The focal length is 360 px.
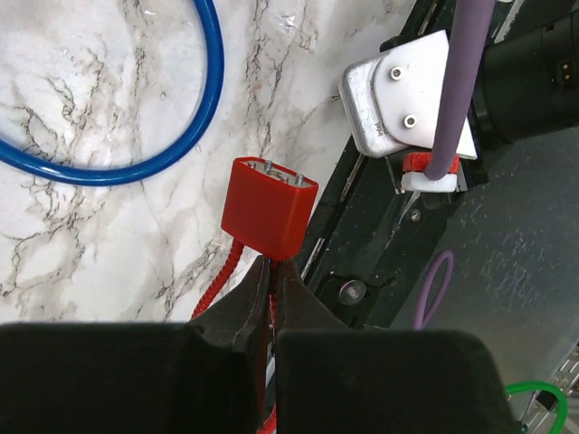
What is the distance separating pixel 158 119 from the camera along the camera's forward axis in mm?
254

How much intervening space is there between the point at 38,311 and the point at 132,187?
13.0 cm

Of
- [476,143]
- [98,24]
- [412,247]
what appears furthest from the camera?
[412,247]

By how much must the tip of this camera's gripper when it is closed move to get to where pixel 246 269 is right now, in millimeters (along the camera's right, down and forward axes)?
(-35, 26, 176)

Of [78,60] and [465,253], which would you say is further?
[465,253]

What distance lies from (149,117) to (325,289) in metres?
0.23

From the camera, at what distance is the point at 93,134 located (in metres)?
0.24

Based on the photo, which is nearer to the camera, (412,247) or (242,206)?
(242,206)

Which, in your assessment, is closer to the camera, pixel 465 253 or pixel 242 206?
pixel 242 206

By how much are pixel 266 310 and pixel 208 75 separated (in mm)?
206

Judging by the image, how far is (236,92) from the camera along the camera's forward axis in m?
0.26

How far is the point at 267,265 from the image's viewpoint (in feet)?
0.43

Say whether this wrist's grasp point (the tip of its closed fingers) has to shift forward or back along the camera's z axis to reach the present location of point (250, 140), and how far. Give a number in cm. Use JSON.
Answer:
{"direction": "forward", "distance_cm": 13.1}

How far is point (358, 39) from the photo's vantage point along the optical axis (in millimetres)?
274

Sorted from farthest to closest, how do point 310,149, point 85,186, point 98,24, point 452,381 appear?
1. point 310,149
2. point 85,186
3. point 98,24
4. point 452,381

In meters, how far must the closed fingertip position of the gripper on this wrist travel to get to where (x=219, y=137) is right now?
0.16

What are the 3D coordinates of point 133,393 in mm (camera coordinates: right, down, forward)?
(-14, 15, 30)

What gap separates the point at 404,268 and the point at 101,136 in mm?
309

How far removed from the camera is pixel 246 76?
0.854 feet

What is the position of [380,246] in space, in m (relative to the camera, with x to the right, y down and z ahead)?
(0.090, 0.025, 0.360)

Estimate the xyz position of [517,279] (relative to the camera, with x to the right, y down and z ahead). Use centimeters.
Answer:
(29.0, 7.5, 45.3)

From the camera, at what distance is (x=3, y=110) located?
224mm

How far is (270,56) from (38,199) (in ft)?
0.64

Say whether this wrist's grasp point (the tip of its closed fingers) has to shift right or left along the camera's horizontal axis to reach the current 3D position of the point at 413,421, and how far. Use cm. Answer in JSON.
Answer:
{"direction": "right", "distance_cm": 1.6}

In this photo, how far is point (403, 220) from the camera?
13.95 inches

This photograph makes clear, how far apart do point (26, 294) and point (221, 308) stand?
267mm

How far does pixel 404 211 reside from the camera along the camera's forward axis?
1.150 ft
